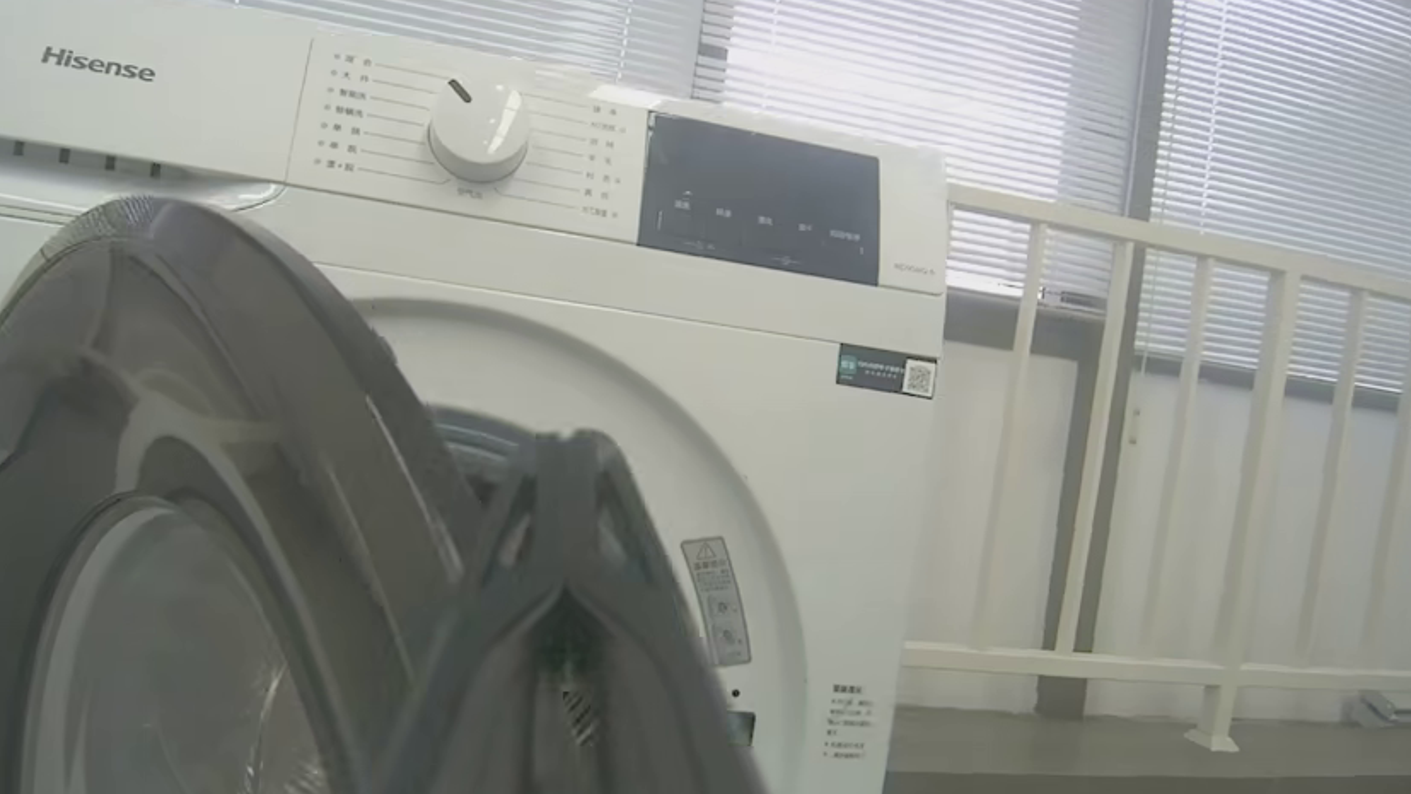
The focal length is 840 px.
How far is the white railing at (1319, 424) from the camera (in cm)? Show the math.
Actual size ≈ 87.6 cm
Edge pixels: (1268, 688), (1351, 265)
Size in pixels = √((1351 - 1268)² + (688 - 265)²) = 431 px
Depth = focal length · actual size / size in pixels = 840 · 87.6 / 431 = 170.7 cm
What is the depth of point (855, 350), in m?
0.509
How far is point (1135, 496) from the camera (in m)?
1.646
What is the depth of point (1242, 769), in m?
1.519
